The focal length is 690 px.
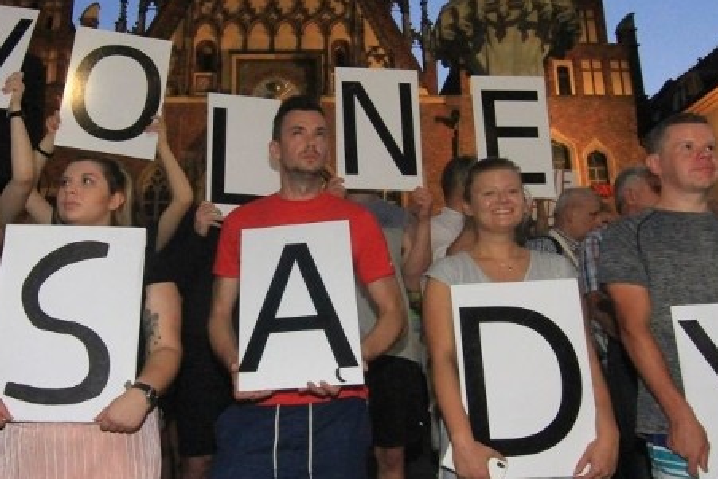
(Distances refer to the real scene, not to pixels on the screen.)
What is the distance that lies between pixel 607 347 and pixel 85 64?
3.06 meters

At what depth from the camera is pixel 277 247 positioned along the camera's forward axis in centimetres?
230

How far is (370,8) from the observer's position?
55.9 ft

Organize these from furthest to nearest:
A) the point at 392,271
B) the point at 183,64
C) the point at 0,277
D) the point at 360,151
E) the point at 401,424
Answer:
the point at 183,64 > the point at 360,151 > the point at 401,424 > the point at 392,271 > the point at 0,277

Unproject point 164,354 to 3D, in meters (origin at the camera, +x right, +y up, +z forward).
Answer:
(-0.63, -0.37, 2.19)

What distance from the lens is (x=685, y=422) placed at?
7.37 feet

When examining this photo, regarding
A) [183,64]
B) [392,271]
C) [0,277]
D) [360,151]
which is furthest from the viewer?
[183,64]

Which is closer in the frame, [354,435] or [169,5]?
[354,435]

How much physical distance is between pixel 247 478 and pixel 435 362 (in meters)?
0.69

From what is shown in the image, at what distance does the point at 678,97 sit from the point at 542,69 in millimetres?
23301

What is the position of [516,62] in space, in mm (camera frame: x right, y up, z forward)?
(1409, 1618, 6519)

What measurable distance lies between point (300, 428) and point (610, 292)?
3.74 ft

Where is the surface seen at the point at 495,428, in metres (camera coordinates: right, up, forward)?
(0.39, -0.56, 2.14)

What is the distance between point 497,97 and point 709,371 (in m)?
2.33

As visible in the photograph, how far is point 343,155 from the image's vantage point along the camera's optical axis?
147 inches

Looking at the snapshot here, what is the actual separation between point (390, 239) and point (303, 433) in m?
1.50

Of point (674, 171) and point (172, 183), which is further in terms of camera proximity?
point (172, 183)

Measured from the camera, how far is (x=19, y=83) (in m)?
3.18

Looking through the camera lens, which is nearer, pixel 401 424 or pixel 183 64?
pixel 401 424

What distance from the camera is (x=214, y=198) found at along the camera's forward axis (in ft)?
12.3

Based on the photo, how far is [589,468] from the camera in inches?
84.0

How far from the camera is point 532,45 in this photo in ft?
21.5

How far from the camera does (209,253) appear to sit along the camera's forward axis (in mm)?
3329
